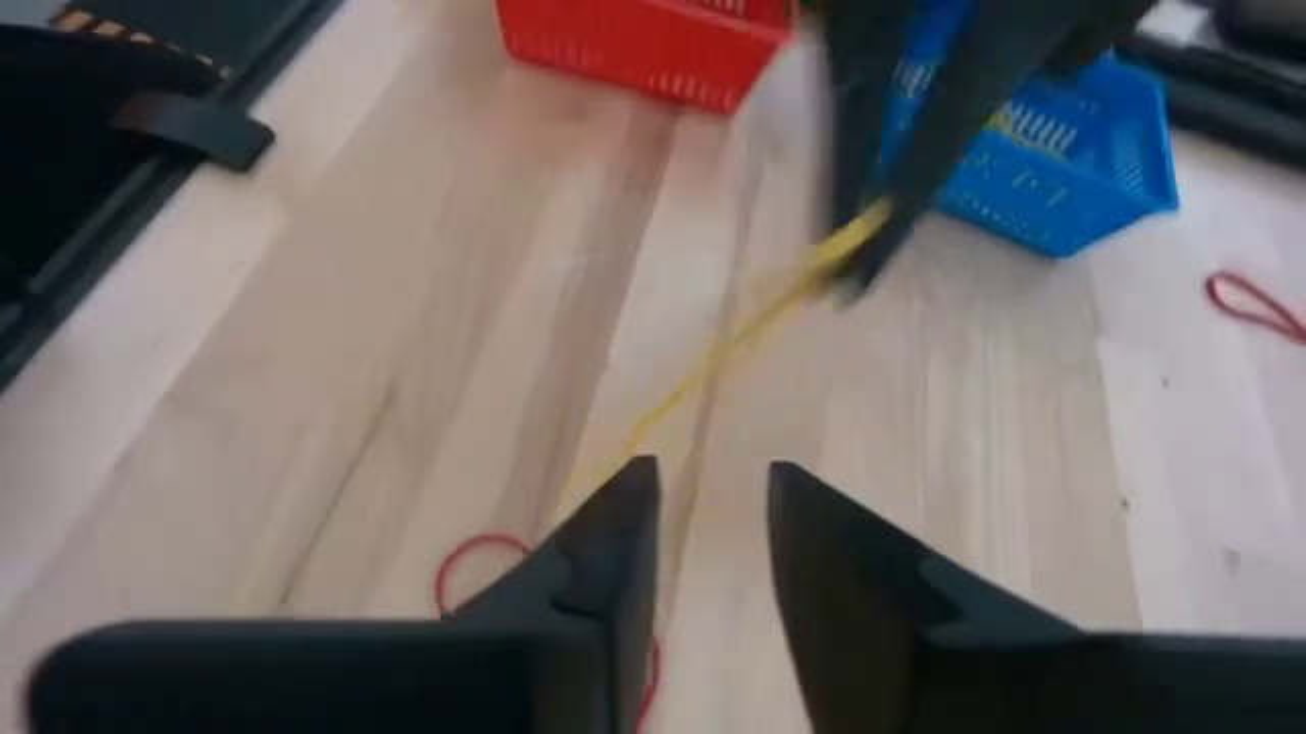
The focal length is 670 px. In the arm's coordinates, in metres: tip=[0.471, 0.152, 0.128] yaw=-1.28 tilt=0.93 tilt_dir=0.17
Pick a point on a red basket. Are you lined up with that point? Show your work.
Red basket: pixel (682, 49)
Going straight down, the gripper lands at: (625, 637)
Offset right in the picture ≈ 0.015 m
Offset up in the picture ≈ 0.264 m
Picture right, in the arm's axes = (cos(yaw), sin(yaw)) = (cos(-1.28), sin(-1.28)) = (0.287, -0.958)
Picture up, in the arm's axes = (-sin(yaw), cos(yaw)) = (0.958, 0.287)
Move = offset right · picture right + offset up · picture up = 0.015 · (0.287, -0.958) + 0.264 · (0.958, 0.287) = (0.257, 0.061) m
Target = tip + move = (0.471, 0.152) + (0.257, 0.061) = (0.728, 0.213) m
Length of the move = √(0.257² + 0.061²) = 0.264 m
Lined up (within 0.02 m)? 0.264 ≥ 0.02, so no
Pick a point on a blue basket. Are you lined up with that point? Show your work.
Blue basket: pixel (1064, 176)
Going straight down, the gripper lands at: (625, 637)
Offset right in the picture ≈ 0.194 m
Offset up in the picture ≈ 0.200 m
Picture right, in the arm's axes = (cos(yaw), sin(yaw)) = (cos(-1.28), sin(-1.28)) = (0.287, -0.958)
Picture up, in the arm's axes = (-sin(yaw), cos(yaw)) = (0.958, 0.287)
Move = offset right · picture right + offset up · picture up = 0.194 · (0.287, -0.958) + 0.200 · (0.958, 0.287) = (0.247, -0.128) m
Target = tip + move = (0.471, 0.152) + (0.247, -0.128) = (0.718, 0.024) m
Length of the move = √(0.247² + (-0.128)²) = 0.278 m
Lined up (within 0.02 m)? 0.278 ≥ 0.02, so no
